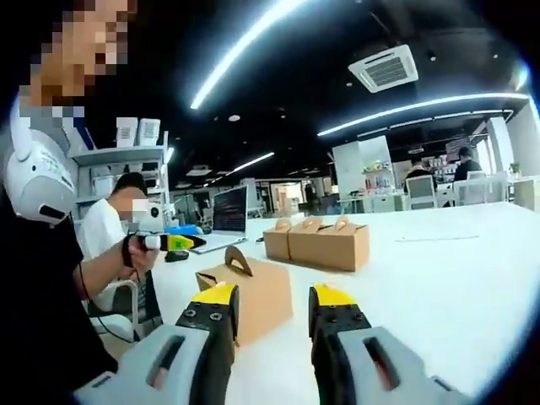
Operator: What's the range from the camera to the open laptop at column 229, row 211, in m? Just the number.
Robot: 0.94
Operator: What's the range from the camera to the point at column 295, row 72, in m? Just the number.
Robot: 2.04
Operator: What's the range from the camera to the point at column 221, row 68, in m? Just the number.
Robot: 1.63
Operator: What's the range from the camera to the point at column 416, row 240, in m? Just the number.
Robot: 0.39
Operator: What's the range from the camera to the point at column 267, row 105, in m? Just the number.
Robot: 2.94
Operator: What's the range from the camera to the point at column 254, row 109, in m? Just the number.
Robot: 3.00
